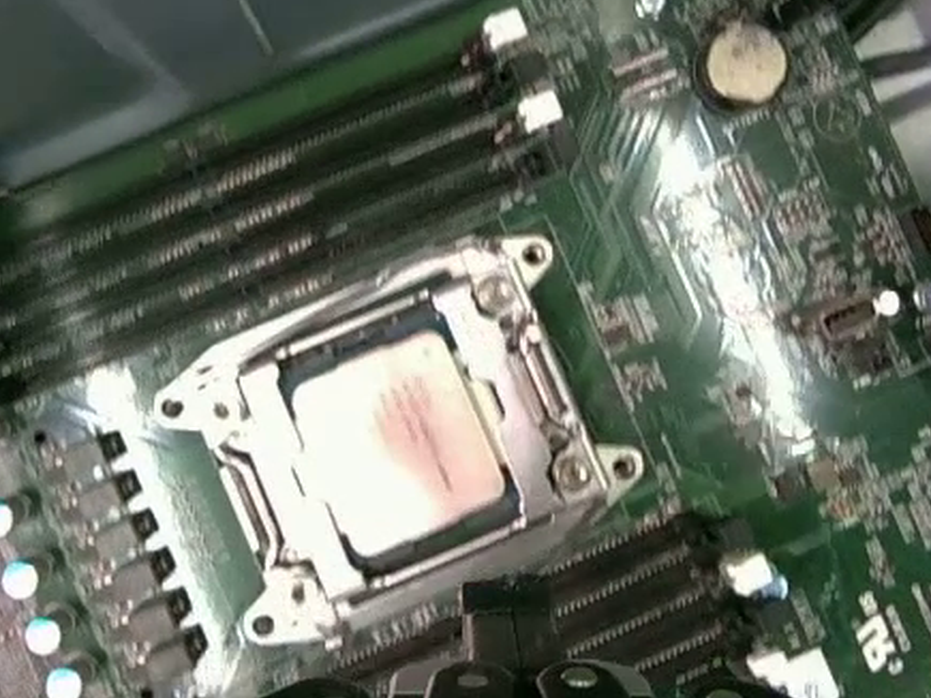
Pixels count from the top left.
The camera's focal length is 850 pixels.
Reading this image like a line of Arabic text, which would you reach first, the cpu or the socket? The socket
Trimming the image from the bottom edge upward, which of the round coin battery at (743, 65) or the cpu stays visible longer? The round coin battery
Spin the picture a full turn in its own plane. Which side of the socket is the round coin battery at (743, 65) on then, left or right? Right
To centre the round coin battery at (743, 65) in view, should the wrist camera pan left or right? Right
